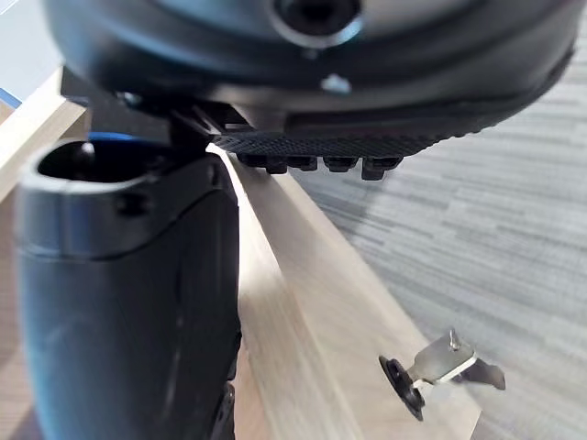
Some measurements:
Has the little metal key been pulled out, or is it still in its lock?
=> The key is still in its lock.
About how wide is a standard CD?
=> A standard CD is 12 centimetres across.
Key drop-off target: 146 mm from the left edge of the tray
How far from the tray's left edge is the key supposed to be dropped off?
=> It should be dropped off 146 mm from the tray's left edge.
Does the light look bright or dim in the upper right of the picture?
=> It looks bright and rather washed out there.
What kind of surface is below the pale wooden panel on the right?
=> A grey, streaky floor
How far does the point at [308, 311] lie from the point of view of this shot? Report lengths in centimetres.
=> Looks like 11.8 cm.
